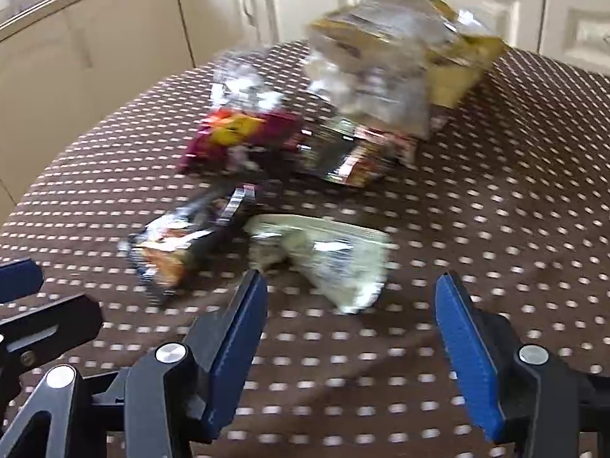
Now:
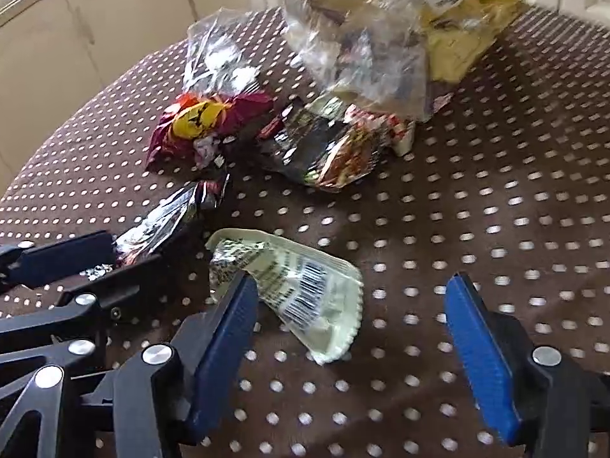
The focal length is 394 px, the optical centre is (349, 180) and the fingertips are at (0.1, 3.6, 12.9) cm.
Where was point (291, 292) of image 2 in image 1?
[323, 260]
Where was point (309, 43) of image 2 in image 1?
[329, 73]
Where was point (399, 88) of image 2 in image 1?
[405, 111]
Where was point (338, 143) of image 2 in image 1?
[352, 154]
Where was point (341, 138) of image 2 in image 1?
[355, 149]
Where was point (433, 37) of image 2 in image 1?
[432, 71]
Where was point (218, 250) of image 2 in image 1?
[257, 230]
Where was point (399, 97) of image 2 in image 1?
[404, 119]
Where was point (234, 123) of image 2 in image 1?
[266, 135]
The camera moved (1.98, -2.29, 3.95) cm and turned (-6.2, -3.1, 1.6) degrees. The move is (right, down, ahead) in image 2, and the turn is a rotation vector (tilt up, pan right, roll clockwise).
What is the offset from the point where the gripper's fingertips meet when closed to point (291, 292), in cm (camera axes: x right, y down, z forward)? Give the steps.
Same point in image 1: (323, 260)
Lens distortion: small
With the camera's turn undone = (323, 260) rotated by (6.2, 3.1, -1.6) degrees = (346, 217)
Shift in y = 217 - 292 = -75 px
Pixels from centre = 217 - 180 = 37 px
Depth = (focal length * move down - pixels from centre * move ahead) / shift = (394 * (-2.29) - 37 * 3.95) / (-75) = (-902.26 - 146.15) / (-75) = -1048.41 / (-75) = 14.0 cm
Right of the camera = (x - centre x) * depth / focal length = (291 - 349) * 14.0 / 394 = -2.1 cm
Down from the camera = (y - centre y) * depth / focal length = (292 - 180) * 14.0 / 394 = 4.0 cm
From the fingertips = (right, down, depth) - fingertips = (-2.1, 4.0, 14.0) - (0.1, 3.6, 12.9) = (-2.2, 0.4, 1.1) cm
Would closing now pinch that exact spot? maybe
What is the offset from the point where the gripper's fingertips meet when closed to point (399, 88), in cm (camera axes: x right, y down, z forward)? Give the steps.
Same point in image 1: (405, 111)
Lens distortion: small
With the camera's turn undone = (405, 111) rotated by (6.2, 3.1, -1.6) degrees = (426, 63)
Shift in x = 426 - 399 = 27 px
Pixels from centre = 426 - 349 = 77 px
Depth = (focal length * move right - pixels from centre * move ahead) / shift = (394 * 1.98 - 77 * 3.95) / 27 = (780.12 - 304.15) / 27 = 475.97 / 27 = 17.6 cm
Right of the camera = (x - centre x) * depth / focal length = (399 - 349) * 17.6 / 394 = 2.2 cm
Down from the camera = (y - centre y) * depth / focal length = (88 - 180) * 17.6 / 394 = -4.1 cm
From the fingertips = (right, down, depth) - fingertips = (2.2, -4.1, 17.6) - (0.1, 3.6, 12.9) = (2.1, -7.7, 4.7) cm
Would closing now pinch that exact spot? no
